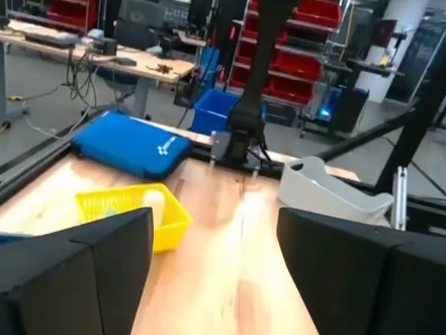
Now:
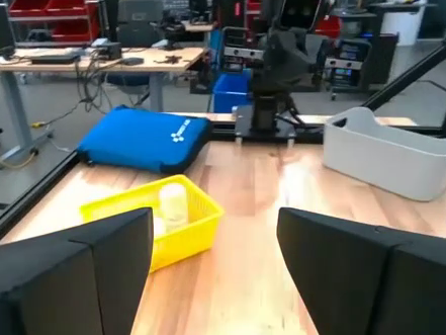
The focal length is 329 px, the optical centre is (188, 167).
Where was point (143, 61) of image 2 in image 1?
[135, 63]
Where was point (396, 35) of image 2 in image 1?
[367, 92]
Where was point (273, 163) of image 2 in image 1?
[237, 188]
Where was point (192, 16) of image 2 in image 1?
[189, 28]
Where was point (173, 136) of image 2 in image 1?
[159, 148]
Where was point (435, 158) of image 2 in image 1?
[359, 211]
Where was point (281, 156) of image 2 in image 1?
[245, 183]
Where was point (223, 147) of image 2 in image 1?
[197, 165]
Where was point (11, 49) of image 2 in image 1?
[6, 19]
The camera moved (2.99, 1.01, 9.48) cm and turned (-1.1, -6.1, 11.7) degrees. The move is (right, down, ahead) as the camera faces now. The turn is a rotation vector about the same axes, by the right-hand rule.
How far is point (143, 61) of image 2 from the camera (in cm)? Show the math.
In image 1: (135, 63)
Lens distortion: small
Without the rotation = (135, 63) rotated by (1.1, 6.1, -11.7) degrees = (150, 67)
Disparity in x = 150 - 143 = 7 px, too small to triangulate
Estimated depth: about 194.5 cm
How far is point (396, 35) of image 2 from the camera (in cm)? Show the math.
In image 1: (367, 92)
Lens distortion: small
Without the rotation = (367, 92) rotated by (1.1, 6.1, -11.7) degrees = (395, 39)
Disparity in y = 39 - 35 = 4 px, too small to triangulate
Estimated depth: about 325.5 cm
